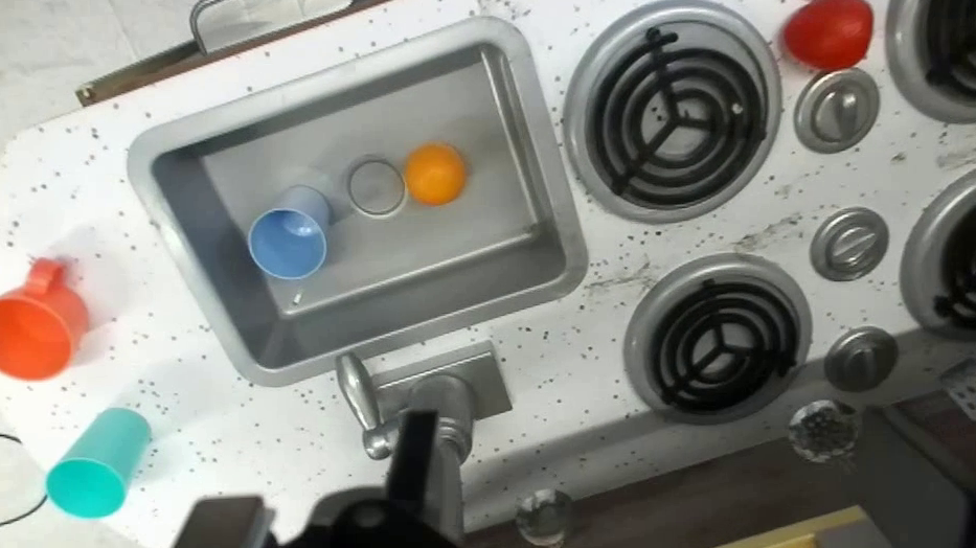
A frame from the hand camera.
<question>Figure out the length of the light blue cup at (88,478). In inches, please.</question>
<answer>Approx. 3.0 in</answer>
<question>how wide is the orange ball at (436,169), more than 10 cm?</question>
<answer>Nope</answer>
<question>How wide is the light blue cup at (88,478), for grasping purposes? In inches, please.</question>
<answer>Approx. 1.7 in</answer>
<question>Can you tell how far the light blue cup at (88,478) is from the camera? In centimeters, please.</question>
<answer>Approx. 47.7 cm</answer>
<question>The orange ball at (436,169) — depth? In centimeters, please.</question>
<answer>Approx. 50.1 cm</answer>
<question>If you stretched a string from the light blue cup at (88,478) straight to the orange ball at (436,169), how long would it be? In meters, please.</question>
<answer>Approx. 0.292 m</answer>
